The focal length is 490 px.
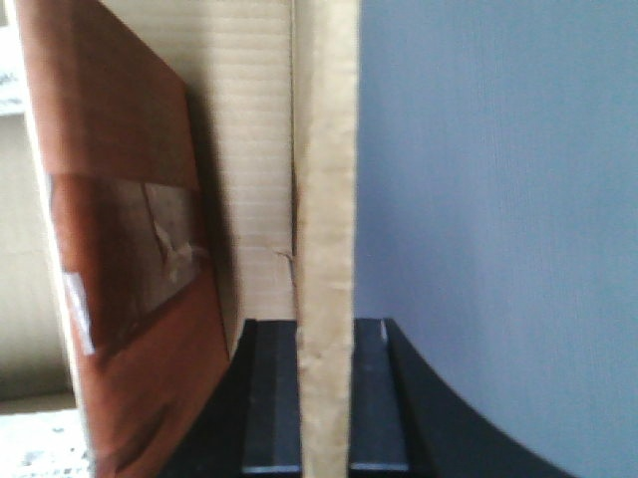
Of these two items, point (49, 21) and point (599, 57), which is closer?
point (49, 21)

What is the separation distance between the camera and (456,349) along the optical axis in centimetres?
35.2

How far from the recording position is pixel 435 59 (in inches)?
13.71

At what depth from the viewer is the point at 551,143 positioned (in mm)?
346

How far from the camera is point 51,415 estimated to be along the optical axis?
0.533 ft

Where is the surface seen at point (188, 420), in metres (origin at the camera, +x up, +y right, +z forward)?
(-0.060, -0.039, 0.150)

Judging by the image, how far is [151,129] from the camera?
5.82 inches

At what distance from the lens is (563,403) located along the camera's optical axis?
34.7 centimetres

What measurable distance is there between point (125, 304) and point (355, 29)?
79mm

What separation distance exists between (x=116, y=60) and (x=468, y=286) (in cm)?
28.8

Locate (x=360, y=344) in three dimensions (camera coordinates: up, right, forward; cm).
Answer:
(-2.3, 0.8, 9.4)

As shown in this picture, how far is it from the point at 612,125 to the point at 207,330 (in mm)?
313

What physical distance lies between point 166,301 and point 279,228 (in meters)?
0.11

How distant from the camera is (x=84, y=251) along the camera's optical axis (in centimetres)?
9.5

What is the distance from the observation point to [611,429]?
347 millimetres

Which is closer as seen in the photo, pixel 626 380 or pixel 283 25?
pixel 283 25

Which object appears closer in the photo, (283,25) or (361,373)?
(361,373)

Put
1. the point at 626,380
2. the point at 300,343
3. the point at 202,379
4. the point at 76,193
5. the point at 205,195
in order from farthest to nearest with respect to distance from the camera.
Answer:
the point at 626,380 → the point at 205,195 → the point at 202,379 → the point at 76,193 → the point at 300,343

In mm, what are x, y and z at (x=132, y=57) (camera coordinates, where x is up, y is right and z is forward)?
(47, -52, 139)

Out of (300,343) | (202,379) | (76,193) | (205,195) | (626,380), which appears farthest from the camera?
(626,380)

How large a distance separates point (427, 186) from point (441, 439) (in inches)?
11.55

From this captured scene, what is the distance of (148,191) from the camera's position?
136 mm

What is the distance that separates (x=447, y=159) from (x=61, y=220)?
295 mm
